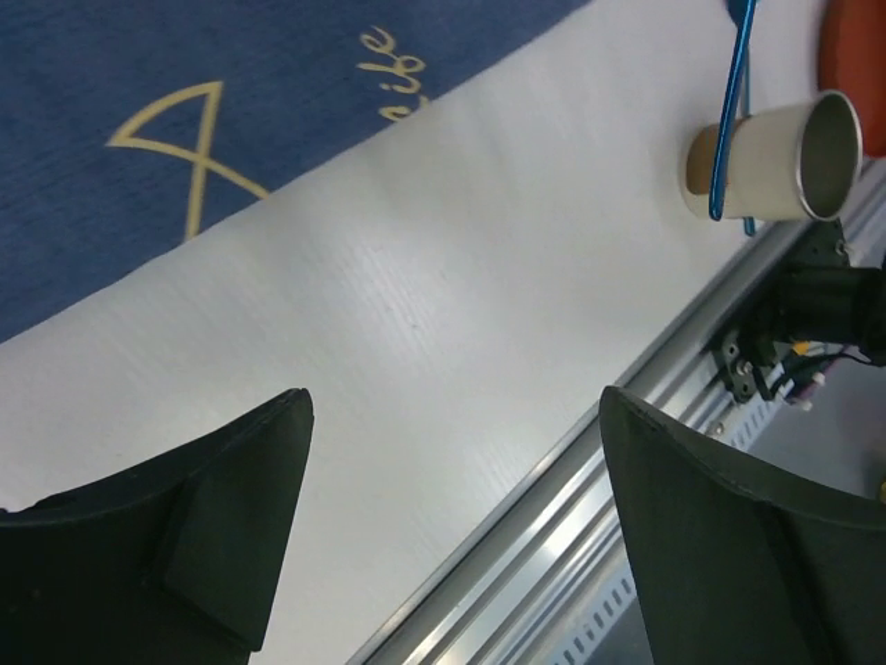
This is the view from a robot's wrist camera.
To line up with the cup, the gripper must shift right.
